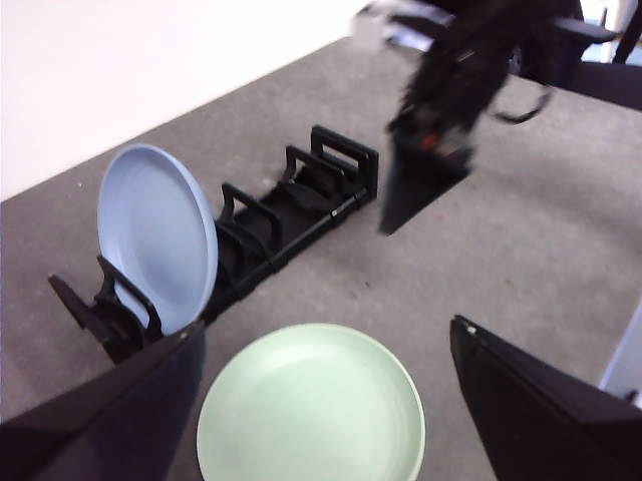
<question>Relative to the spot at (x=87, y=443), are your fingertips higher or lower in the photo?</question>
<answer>Higher</answer>
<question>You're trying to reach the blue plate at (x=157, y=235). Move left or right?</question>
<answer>left</answer>
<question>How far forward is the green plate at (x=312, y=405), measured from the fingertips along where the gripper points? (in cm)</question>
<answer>24</answer>
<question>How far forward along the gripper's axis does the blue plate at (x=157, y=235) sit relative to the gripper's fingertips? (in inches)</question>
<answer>14</answer>
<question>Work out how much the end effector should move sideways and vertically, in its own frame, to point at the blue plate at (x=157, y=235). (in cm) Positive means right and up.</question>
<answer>[-19, -10]</answer>
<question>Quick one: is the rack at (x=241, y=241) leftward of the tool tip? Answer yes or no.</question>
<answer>Yes</answer>
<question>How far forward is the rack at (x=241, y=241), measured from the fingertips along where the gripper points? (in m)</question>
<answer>0.36</answer>
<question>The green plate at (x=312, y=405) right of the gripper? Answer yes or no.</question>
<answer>No</answer>
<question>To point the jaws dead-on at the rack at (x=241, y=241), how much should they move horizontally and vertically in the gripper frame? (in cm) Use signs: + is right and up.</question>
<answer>[-10, -10]</answer>
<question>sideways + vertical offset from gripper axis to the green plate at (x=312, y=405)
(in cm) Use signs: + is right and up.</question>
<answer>[-2, -23]</answer>
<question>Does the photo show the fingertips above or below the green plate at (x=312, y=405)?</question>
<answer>Above</answer>
